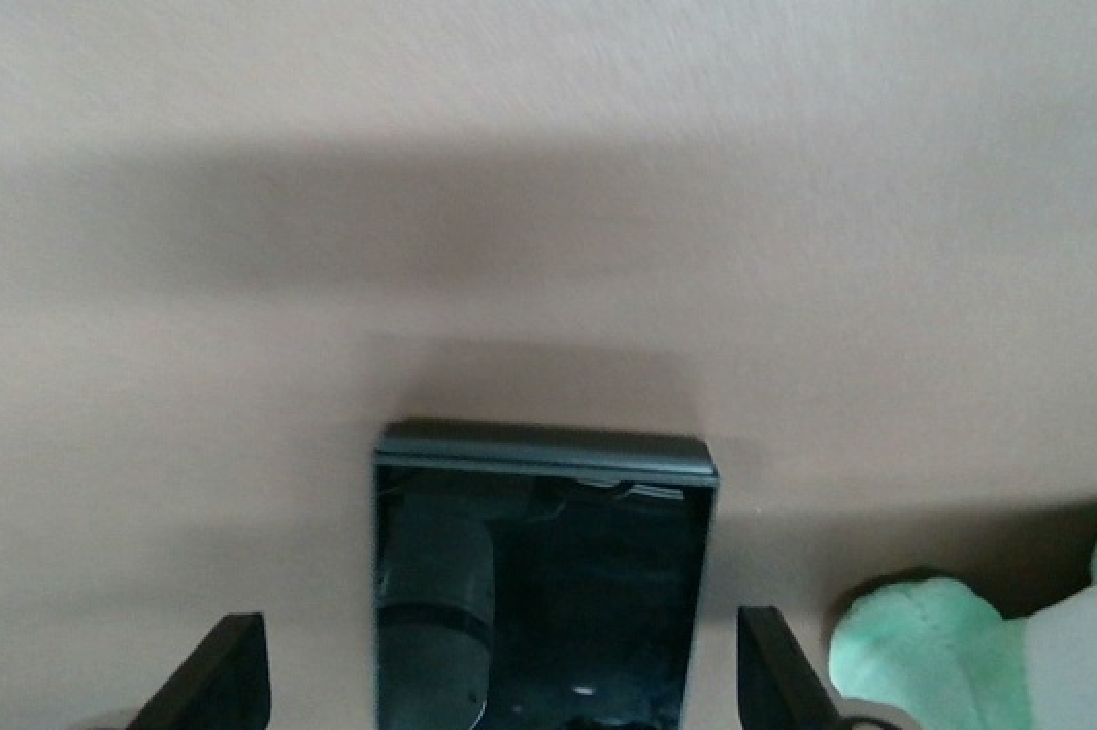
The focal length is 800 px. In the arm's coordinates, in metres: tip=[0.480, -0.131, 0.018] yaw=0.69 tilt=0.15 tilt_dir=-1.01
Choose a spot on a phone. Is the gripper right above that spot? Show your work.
Phone: pixel (541, 599)
Where the gripper would land: (504, 609)
Gap right in the picture ≈ 0.008 m
Gap up in the picture ≈ 0.002 m
Picture right, in the arm's axes = (cos(yaw), sin(yaw)) = (cos(0.69), sin(0.69)) = (0.771, 0.637)
Picture up, in the arm's axes = (-sin(yaw), cos(yaw)) = (-0.637, 0.771)
Move = gap right × picture right + gap up × picture up = 0.008 × (0.771, 0.637) + 0.002 × (-0.637, 0.771) = (0.005, 0.007) m
Goal = tip + move = (0.480, -0.131) + (0.005, 0.007) = (0.485, -0.124) m
Distance to move = √(0.005² + 0.007²) = 0.009 m
Lined up (within 0.02 m)? 0.009 < 0.02, so yes
